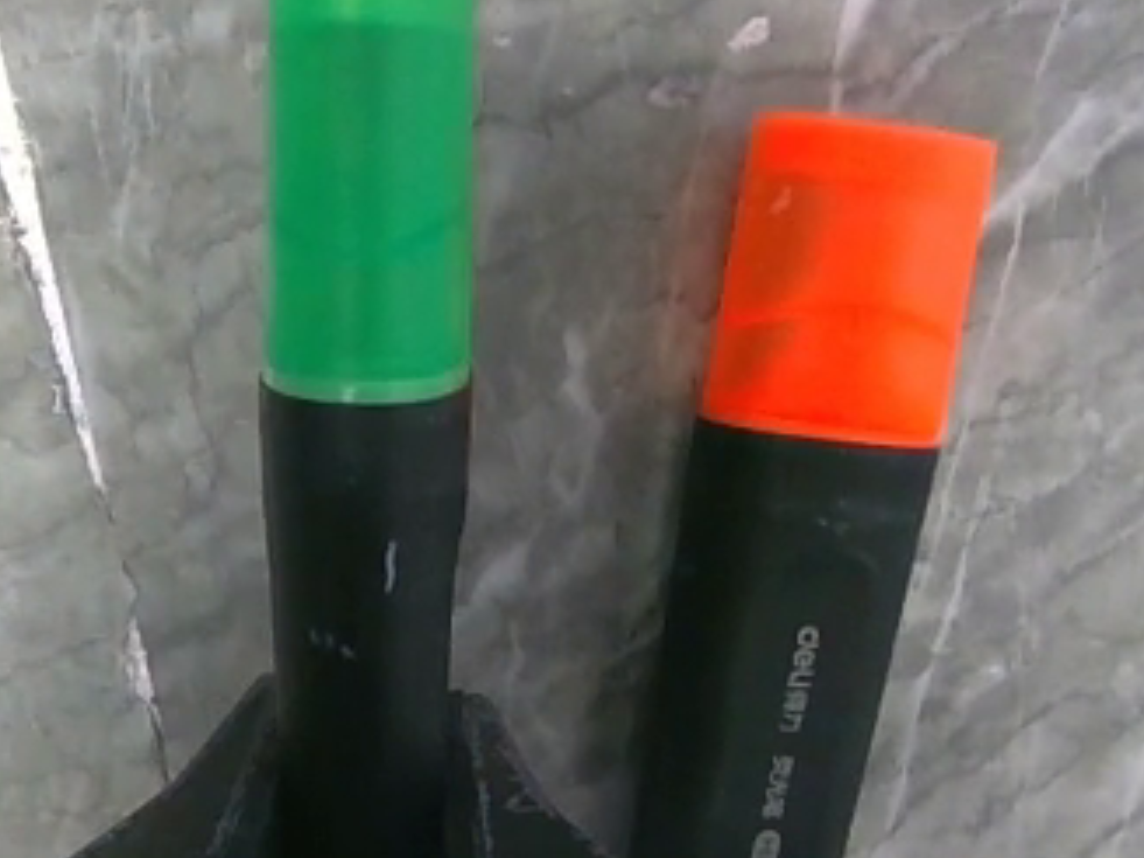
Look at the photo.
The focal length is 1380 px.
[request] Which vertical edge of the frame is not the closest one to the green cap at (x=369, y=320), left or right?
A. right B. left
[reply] A
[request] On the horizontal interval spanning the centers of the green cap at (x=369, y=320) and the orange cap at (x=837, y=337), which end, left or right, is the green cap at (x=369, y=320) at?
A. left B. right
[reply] A
